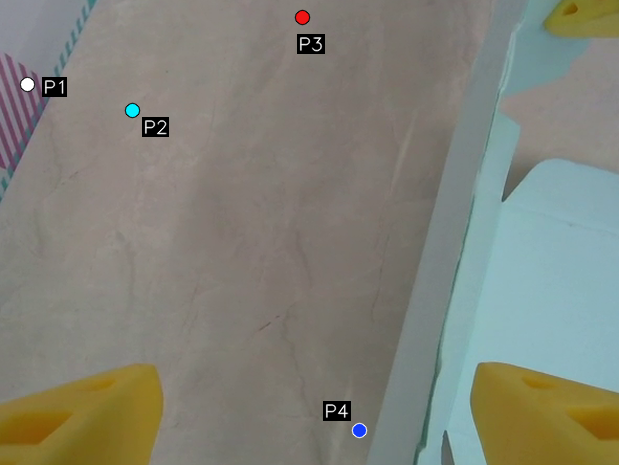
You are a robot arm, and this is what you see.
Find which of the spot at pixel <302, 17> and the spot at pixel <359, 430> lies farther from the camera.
spot at pixel <302, 17>
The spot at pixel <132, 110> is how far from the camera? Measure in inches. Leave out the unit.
13.4
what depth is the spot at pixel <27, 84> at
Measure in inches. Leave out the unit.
14.0
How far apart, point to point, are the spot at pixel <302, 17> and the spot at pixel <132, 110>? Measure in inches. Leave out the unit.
6.2
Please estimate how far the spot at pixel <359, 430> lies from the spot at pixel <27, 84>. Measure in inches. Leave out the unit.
15.3
